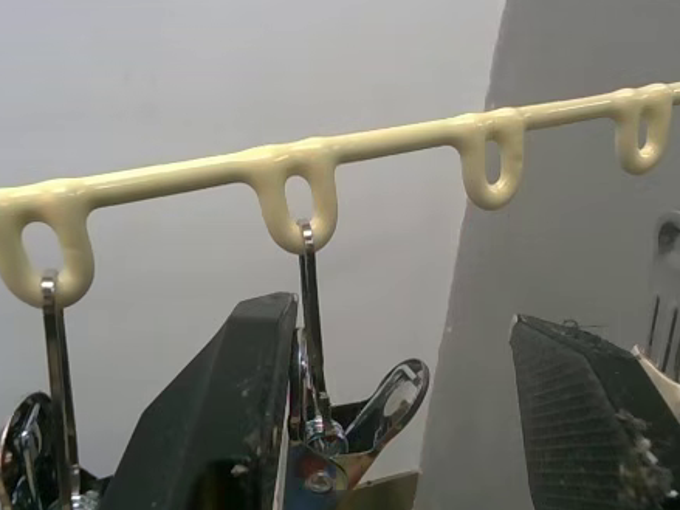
Let me know whether the surface at (267, 454) is farther from the camera than 30 mm. Yes.
Camera distance of the surface at (488, 0)? Around 822 mm.
How much extra depth does the surface at (28, 203) have over the surface at (245, 492)? Around 46 mm.
